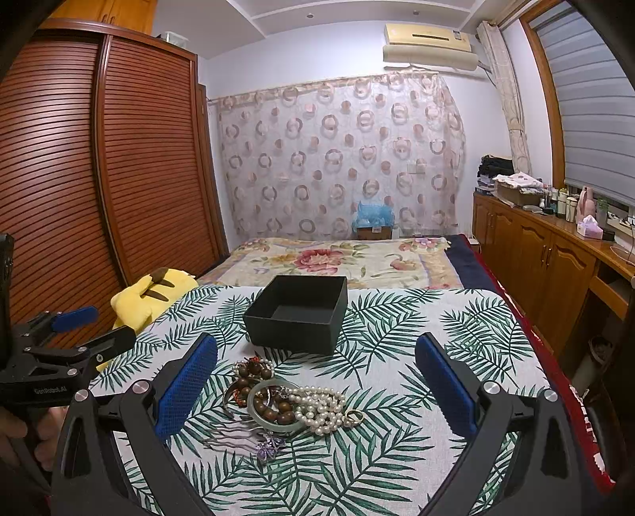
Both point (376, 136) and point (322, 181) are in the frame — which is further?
point (322, 181)

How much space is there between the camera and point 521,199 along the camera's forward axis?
1.136 m

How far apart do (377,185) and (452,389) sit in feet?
7.140

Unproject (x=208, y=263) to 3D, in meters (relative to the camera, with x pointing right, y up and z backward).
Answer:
(-0.652, 0.025, -1.391)

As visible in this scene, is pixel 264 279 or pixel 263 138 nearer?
pixel 264 279

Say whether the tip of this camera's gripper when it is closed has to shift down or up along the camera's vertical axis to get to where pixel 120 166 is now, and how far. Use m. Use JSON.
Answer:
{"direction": "up", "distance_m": 0.454}

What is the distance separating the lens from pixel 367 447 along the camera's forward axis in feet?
0.618

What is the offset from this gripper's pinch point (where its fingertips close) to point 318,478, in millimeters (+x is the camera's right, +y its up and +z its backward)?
(1, -157, -34)

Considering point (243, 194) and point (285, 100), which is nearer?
point (285, 100)

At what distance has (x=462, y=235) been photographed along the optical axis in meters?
1.397

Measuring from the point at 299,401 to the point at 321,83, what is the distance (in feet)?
7.611

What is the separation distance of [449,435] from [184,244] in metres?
1.340

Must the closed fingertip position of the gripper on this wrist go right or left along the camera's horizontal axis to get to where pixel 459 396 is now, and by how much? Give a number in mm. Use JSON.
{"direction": "right", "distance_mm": 49}

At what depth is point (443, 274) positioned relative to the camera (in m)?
1.029

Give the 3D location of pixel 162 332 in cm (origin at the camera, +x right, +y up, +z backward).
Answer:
(-29.7, -12.5, -39.3)

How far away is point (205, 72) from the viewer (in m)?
1.776

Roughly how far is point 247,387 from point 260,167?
7.239 ft

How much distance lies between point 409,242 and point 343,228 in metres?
0.917

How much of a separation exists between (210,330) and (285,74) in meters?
2.337

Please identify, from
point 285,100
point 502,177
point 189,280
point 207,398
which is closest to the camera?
point 207,398

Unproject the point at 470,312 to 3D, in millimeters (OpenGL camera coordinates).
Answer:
(257, -75, -344)

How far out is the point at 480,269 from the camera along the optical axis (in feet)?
3.286

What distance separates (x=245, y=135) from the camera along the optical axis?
201.4cm

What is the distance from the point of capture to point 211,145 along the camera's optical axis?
6.672 ft

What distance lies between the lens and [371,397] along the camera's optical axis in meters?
0.245

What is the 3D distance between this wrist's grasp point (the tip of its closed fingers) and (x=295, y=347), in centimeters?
21.3

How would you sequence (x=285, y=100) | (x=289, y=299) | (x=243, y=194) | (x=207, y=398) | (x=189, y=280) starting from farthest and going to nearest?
(x=243, y=194) → (x=285, y=100) → (x=189, y=280) → (x=289, y=299) → (x=207, y=398)
